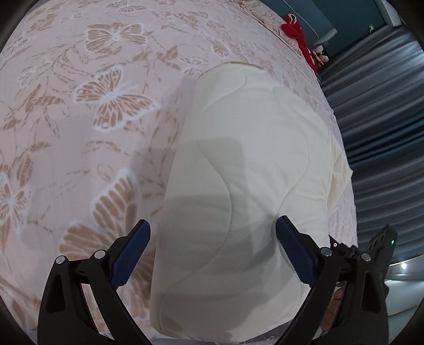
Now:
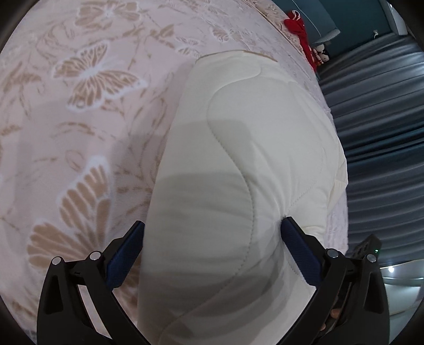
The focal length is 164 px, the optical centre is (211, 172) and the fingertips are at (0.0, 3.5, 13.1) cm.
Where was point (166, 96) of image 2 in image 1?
[177, 116]
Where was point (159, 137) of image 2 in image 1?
[174, 151]
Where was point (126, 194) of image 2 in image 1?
[149, 199]
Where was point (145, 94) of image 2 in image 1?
[160, 115]
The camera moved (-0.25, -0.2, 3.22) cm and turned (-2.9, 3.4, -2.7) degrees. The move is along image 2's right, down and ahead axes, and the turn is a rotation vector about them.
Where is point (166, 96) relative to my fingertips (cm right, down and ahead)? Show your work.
In image 1: (177, 116)
Lens distortion: too large to triangulate
Depth ≈ 15.9 cm
Right of the camera ≈ -4.9 cm
Down from the camera ≈ -8.2 cm
From the fingertips = (right, down, depth) − fingertips = (-4.9, -8.2, 15.9) − (0.0, 3.5, 13.1) = (-4.9, -11.7, 2.8) cm
Is that point where the fingertips would close? no
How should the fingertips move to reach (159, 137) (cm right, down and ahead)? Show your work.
In image 1: (174, 151)
Lens distortion: small
Corrected for the turn = (174, 151) rotated by (2.9, -3.4, 2.7) degrees = (165, 140)
Disparity in x = 165 − 159 = 6 px, too small to triangulate
Depth ≈ 14.6 cm
Right of the camera ≈ -4.9 cm
Down from the camera ≈ -3.3 cm
From the fingertips = (right, down, depth) − fingertips = (-4.9, -3.3, 14.6) − (0.0, 3.5, 13.1) = (-4.9, -6.8, 1.5) cm
Is that point where the fingertips would close? no
